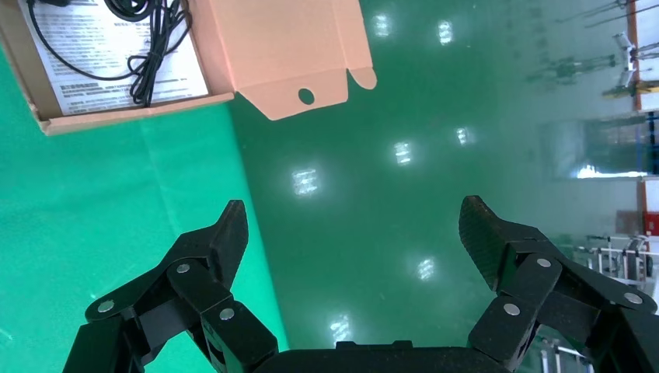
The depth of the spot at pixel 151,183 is 37.3 centimeters.
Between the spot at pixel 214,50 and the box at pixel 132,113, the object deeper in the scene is the spot at pixel 214,50.
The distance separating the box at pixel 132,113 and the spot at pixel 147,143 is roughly 6.2 centimeters.
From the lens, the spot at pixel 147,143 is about 37.1 centimeters away.
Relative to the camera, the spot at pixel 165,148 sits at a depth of 38.4 centimeters.
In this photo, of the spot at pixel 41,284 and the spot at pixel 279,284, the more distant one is the spot at pixel 279,284.
